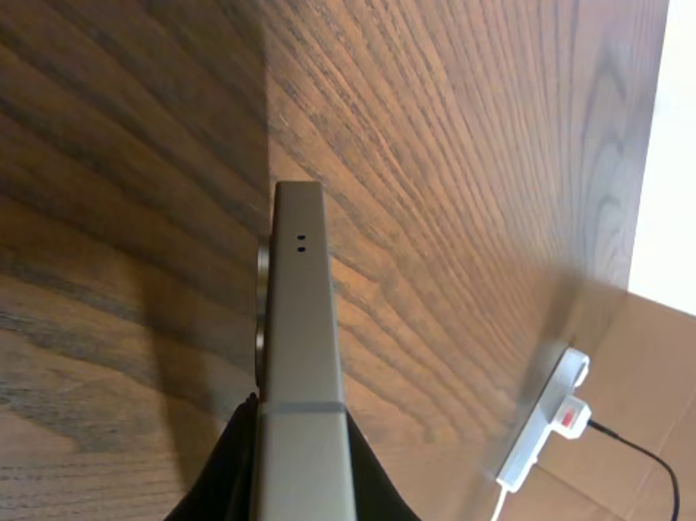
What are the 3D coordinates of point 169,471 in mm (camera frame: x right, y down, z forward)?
(-50, 60, 130)

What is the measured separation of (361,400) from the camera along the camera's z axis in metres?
0.213

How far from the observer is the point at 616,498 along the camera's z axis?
947mm

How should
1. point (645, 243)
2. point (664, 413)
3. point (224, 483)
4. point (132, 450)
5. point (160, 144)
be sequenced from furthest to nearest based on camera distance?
1. point (664, 413)
2. point (645, 243)
3. point (132, 450)
4. point (160, 144)
5. point (224, 483)

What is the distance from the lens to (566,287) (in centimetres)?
48.8

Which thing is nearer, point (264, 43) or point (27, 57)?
point (27, 57)

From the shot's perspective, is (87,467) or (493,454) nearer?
(87,467)

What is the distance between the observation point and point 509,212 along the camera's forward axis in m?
0.269

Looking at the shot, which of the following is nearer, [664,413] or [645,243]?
[645,243]

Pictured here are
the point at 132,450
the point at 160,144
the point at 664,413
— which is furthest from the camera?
the point at 664,413

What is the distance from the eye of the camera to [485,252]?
0.866ft

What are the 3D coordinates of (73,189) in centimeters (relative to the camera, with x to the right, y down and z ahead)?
(-4.9, -1.3, 8.1)

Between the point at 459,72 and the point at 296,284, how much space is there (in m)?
0.121

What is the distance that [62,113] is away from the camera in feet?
0.247

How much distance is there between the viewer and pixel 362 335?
18.9cm

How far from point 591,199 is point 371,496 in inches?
16.41

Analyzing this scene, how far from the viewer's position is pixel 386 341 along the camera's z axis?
20.9 cm

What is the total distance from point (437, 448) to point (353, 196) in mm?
262

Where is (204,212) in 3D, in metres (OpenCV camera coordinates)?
(-0.033, -0.011, 0.106)

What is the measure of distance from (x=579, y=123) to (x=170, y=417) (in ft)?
0.959

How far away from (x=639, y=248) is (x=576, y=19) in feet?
2.289

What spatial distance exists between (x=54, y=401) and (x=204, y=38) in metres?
0.080

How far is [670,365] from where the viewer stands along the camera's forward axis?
3.238ft
